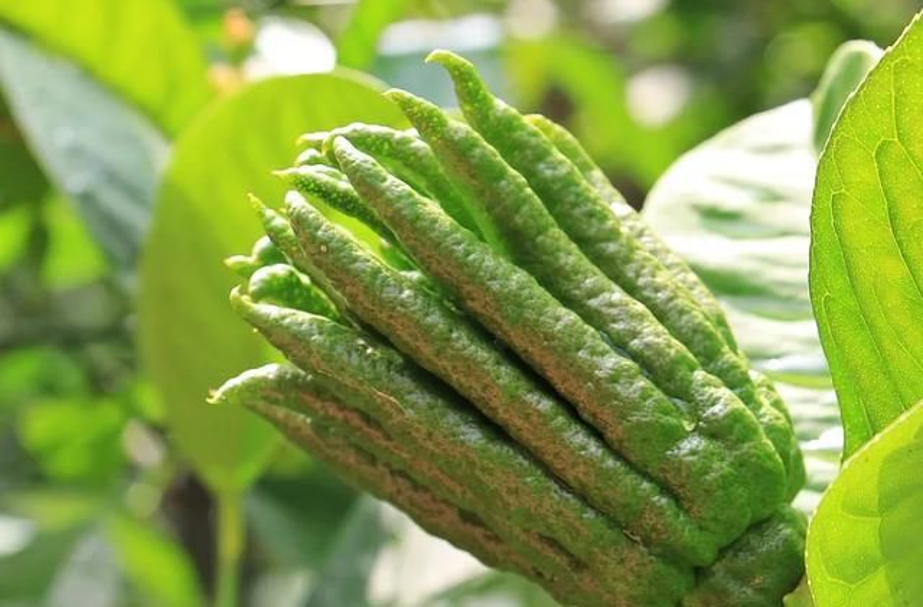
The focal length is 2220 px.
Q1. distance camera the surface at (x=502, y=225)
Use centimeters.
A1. 44.1 cm.

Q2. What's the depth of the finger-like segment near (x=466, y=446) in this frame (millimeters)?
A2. 431 mm.

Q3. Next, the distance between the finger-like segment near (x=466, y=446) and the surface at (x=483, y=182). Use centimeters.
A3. 5.2 cm.

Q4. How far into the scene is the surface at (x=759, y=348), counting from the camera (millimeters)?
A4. 544 mm.

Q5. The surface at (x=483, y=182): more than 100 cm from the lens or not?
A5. No.

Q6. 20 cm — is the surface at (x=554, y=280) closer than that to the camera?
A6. No.

